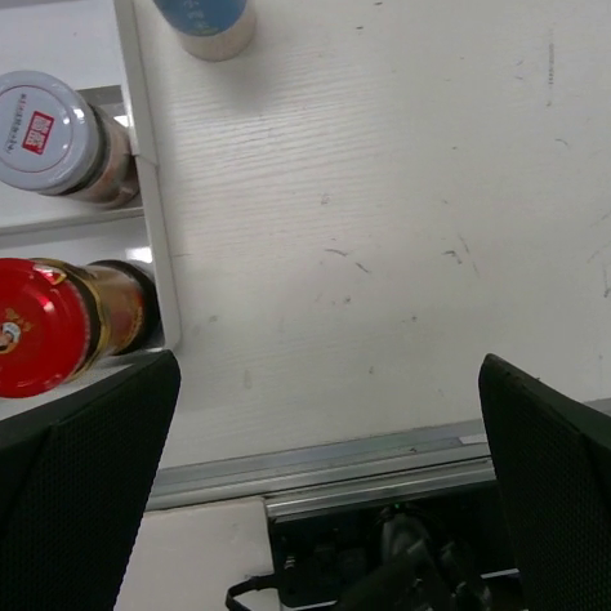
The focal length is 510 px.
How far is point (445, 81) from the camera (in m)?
0.363
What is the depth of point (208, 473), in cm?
38.2
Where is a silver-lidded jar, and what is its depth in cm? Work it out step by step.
Pixel: (48, 143)
Opposite edges: (45, 193), (69, 86)
Apparent size = sqrt((69 - 45)^2 + (193 - 86)^2) = 110 px
Physical size: about 5.7 cm
Distance from the camera = focal length * physical size / apparent size = 510 * 5.7 / 110 = 26.4 cm
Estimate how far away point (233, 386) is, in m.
0.376
